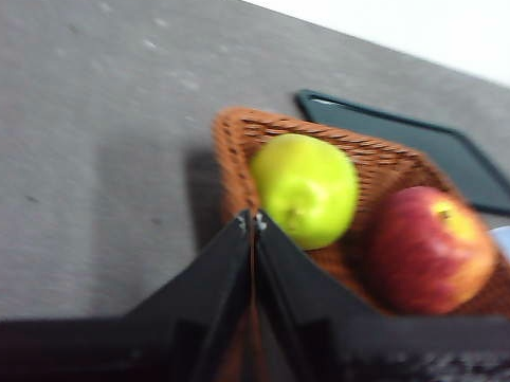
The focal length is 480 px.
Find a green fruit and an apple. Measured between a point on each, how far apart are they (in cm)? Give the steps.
Green fruit: at (306, 189), depth ~ 26.3 cm
Apple: at (429, 248), depth ~ 26.8 cm
Difference across the image ~ 7.6 cm
Depth difference = 26.8 - 26.3 = 0.5 cm
Total distance = sqrt(difference across the image**2 + depth difference**2) = sqrt(7.6**2 + 0.5**2) = 7.6 cm
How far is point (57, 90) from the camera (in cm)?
37.5
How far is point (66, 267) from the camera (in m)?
0.25
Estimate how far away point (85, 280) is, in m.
0.25
